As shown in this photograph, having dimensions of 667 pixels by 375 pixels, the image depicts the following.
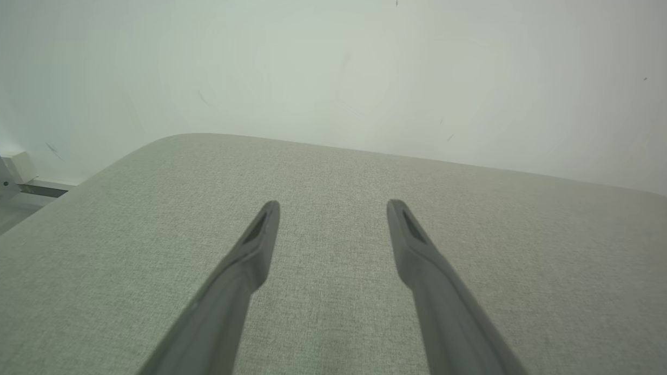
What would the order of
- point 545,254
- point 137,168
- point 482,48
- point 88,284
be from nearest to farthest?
1. point 88,284
2. point 545,254
3. point 137,168
4. point 482,48

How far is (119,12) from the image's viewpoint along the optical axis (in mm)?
520

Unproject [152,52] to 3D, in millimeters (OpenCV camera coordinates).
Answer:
(-389, -293, 556)

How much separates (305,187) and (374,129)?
35.5cm

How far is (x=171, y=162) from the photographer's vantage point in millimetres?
363

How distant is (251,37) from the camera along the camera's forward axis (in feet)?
1.771

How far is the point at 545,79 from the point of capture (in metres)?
0.553

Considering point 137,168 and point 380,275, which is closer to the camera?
point 380,275

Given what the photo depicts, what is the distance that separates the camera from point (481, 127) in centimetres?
60.8

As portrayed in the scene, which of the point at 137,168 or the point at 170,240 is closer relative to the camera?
the point at 170,240

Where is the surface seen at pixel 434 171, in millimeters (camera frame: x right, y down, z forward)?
(157, -25, 411)

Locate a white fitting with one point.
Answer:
(15, 168)

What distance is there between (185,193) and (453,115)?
1.836ft

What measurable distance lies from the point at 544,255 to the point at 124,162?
0.545 meters

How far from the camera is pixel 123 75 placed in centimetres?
58.0

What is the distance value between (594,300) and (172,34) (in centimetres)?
77.6

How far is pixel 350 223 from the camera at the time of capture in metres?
0.270

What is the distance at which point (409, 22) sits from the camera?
0.518 m
